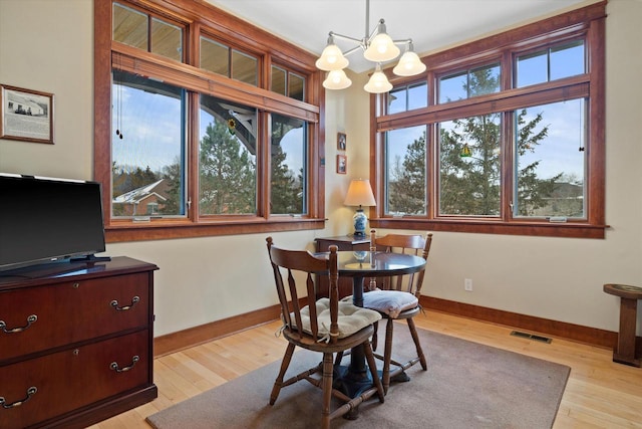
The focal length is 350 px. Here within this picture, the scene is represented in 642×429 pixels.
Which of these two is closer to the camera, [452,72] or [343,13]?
[343,13]

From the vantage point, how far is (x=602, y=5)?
9.03 feet

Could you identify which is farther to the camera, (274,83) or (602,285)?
(274,83)

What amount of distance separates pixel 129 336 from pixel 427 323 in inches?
101

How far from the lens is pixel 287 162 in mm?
3693

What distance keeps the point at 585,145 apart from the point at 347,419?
2.91 metres

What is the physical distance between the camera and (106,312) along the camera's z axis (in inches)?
72.5

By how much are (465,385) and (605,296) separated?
1.57 m

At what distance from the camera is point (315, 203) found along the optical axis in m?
3.88

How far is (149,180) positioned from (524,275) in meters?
3.30

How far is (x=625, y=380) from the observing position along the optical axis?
2.24m

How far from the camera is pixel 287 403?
196 centimetres

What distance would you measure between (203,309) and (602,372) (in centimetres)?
292

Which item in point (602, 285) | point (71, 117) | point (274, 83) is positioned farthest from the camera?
point (274, 83)

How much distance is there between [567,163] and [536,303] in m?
1.27

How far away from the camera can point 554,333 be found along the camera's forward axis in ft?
9.88

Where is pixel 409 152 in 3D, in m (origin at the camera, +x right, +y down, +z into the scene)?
(1.04, -0.73, 4.06)

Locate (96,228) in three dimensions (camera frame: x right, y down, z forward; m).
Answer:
(-1.31, 0.08, 2.03)

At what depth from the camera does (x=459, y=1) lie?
2.87m

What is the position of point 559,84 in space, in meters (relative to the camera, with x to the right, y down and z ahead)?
(2.06, -1.12, 3.00)

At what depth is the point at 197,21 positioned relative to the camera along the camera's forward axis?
2791 millimetres

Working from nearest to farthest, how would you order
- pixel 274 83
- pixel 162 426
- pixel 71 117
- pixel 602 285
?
pixel 162 426
pixel 71 117
pixel 602 285
pixel 274 83

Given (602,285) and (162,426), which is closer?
(162,426)
